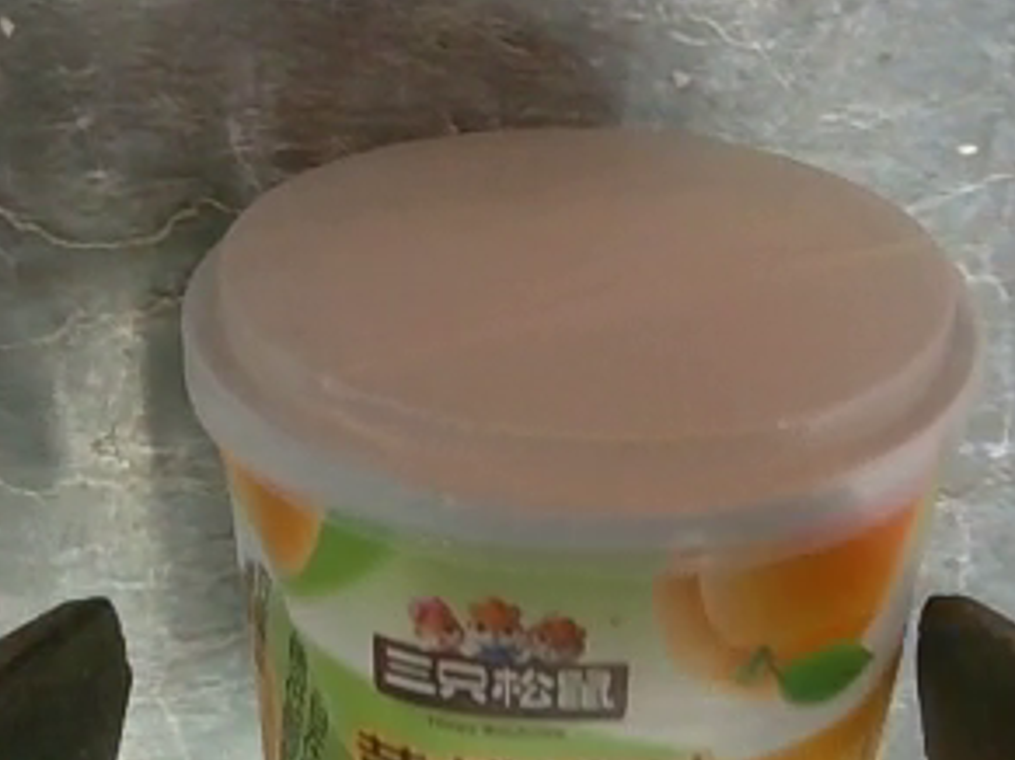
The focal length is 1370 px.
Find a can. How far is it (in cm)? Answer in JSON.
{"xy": [577, 413], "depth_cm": 10.6}
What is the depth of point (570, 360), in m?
0.112
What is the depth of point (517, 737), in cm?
11.5
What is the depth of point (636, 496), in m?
0.103
